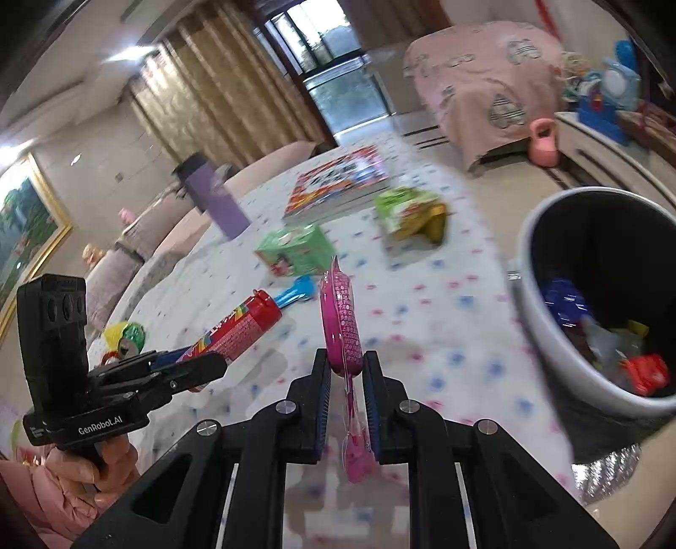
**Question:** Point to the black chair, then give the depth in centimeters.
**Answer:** I don't see any black chair in this image.

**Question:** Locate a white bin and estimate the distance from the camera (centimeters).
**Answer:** (549,338), 11 cm

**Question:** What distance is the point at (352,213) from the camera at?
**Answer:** The point at (352,213) lies at roughly 33 cm from the camera.

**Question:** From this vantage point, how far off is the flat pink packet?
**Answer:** The flat pink packet sits 12 cm from the camera.

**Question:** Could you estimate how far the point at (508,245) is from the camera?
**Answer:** The image puts the point at (508,245) at a depth of 78 cm.

